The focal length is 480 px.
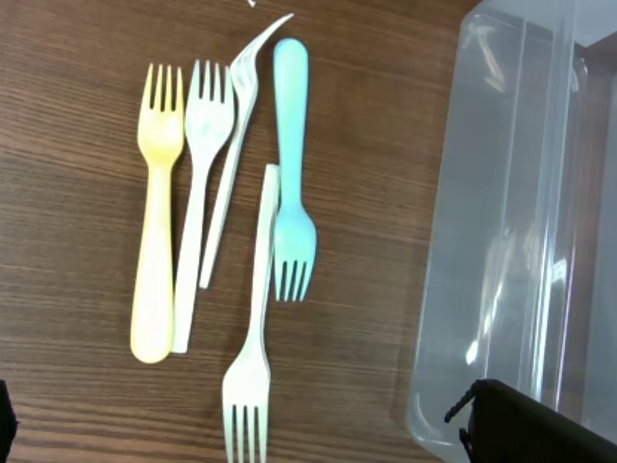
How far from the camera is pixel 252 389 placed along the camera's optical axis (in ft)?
0.858

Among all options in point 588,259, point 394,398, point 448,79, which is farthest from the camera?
point 588,259

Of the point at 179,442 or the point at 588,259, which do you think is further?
the point at 588,259

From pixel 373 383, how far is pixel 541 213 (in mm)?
133

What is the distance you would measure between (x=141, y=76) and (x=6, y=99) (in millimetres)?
73

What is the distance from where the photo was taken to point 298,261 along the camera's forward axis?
276 mm

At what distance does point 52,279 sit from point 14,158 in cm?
6.6

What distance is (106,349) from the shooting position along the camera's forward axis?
239 millimetres

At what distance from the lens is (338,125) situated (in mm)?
308

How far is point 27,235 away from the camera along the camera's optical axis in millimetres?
230

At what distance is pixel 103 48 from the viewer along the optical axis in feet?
0.842

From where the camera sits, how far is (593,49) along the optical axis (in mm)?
382

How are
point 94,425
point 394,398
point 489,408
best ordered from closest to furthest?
point 489,408
point 94,425
point 394,398

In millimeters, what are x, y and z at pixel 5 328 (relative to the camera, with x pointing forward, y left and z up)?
(221, 151, -48)

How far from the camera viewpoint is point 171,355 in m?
0.252

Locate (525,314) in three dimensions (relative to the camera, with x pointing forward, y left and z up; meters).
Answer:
(0.236, -0.098, -0.038)

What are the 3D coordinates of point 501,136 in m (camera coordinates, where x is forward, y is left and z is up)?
(0.291, -0.108, 0.054)

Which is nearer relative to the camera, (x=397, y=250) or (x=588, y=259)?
(x=397, y=250)

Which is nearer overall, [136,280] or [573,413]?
[136,280]

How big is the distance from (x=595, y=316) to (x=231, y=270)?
0.266m

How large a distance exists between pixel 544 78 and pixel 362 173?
107mm

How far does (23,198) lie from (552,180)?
0.260 meters

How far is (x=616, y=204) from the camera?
38.8 cm
